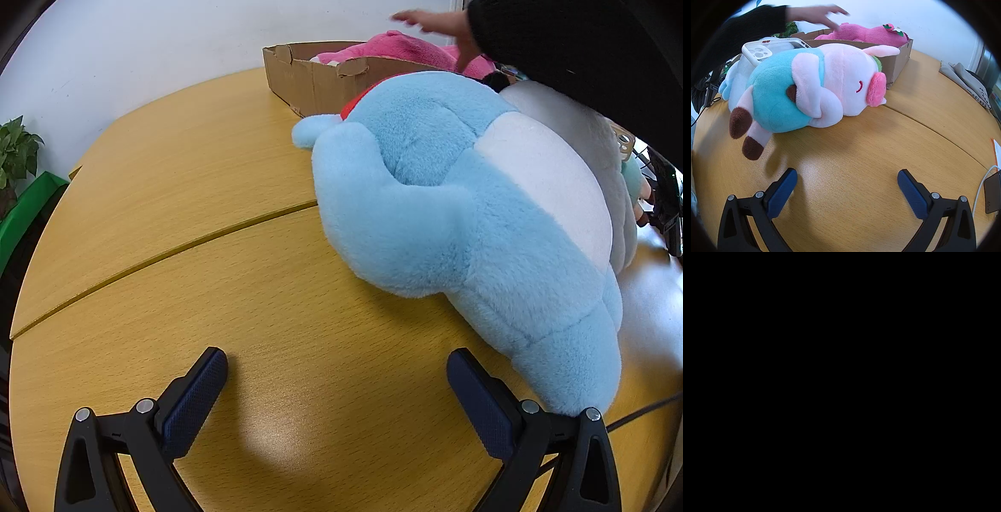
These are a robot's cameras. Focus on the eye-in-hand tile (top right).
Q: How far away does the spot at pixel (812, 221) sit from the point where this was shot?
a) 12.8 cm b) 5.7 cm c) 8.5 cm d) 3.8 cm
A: c
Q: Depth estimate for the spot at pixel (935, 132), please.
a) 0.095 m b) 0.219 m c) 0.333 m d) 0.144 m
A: d
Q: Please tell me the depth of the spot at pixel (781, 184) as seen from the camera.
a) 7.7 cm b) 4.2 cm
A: a
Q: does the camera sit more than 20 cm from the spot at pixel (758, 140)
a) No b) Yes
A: a
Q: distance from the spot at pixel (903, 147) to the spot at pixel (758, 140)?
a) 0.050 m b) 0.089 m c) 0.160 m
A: c
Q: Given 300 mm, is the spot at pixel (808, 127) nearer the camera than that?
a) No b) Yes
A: b
